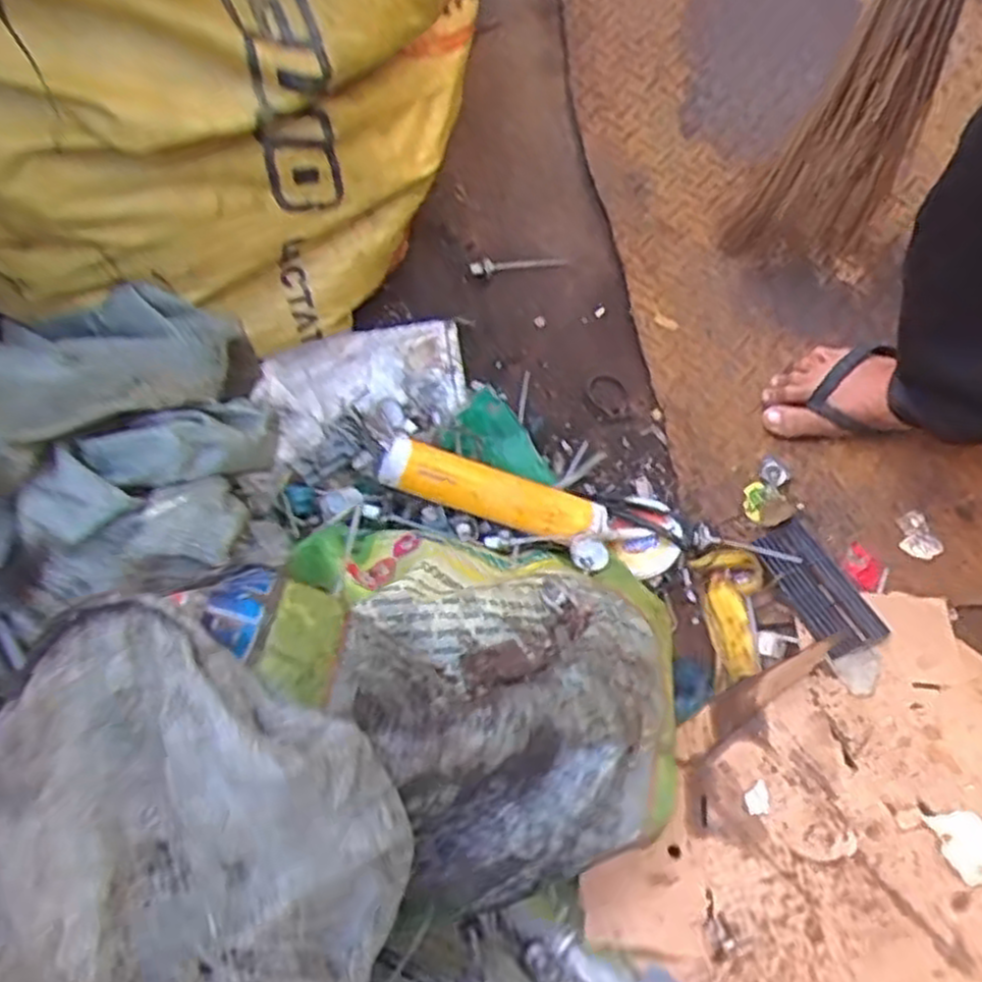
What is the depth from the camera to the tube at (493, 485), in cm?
78.3
